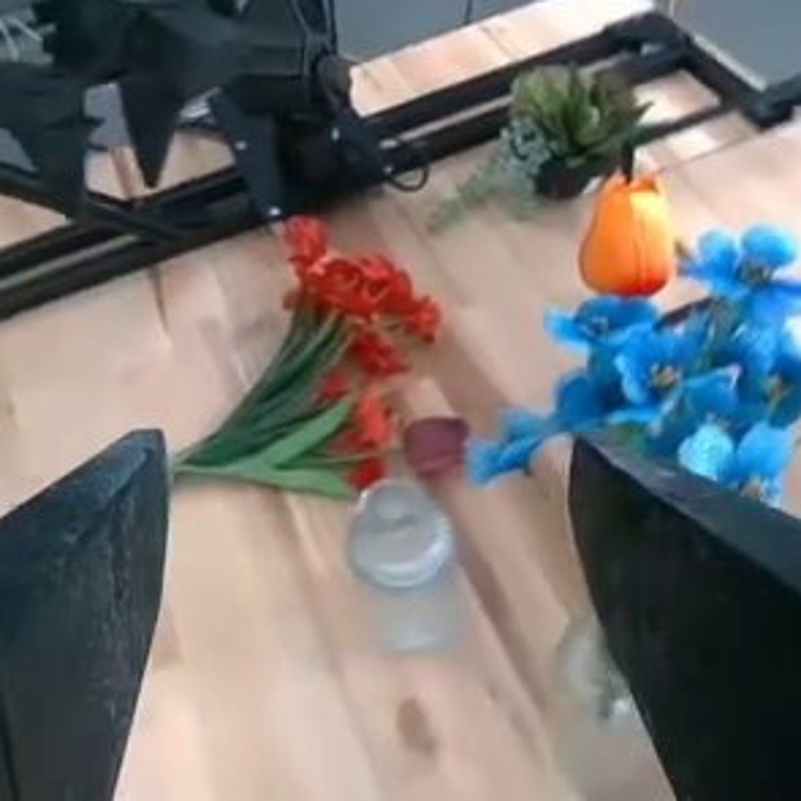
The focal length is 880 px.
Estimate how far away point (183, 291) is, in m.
0.760
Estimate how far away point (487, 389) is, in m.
0.638
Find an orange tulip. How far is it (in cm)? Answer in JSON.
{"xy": [628, 240], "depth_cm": 30.0}
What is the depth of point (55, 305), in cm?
77.9
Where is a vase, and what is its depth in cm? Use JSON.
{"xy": [604, 756], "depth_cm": 46.8}
